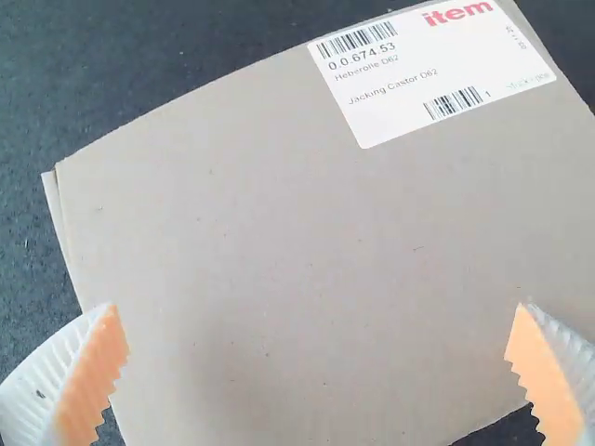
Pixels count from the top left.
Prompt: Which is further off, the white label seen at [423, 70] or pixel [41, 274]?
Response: pixel [41, 274]

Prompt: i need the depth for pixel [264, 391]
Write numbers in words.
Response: fourteen centimetres

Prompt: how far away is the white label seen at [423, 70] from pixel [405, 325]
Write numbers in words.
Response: eight centimetres

